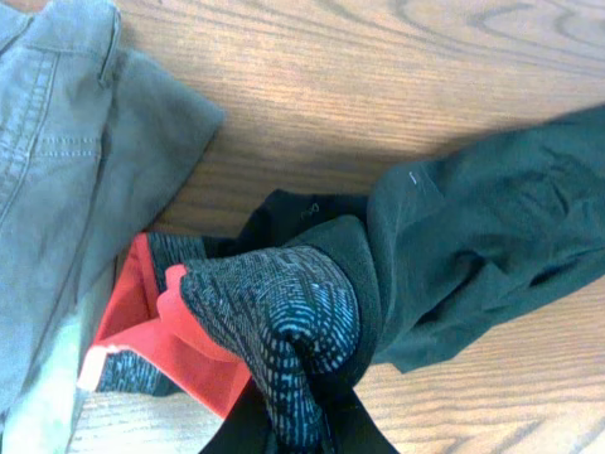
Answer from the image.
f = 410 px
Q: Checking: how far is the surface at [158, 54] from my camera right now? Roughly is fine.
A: ~345mm
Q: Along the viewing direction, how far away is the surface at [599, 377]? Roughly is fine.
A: ~401mm
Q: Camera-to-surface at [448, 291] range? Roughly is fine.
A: ~350mm
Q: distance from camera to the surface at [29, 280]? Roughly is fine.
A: ~205mm
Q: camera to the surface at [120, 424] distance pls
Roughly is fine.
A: ~267mm
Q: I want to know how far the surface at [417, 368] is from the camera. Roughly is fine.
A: ~344mm
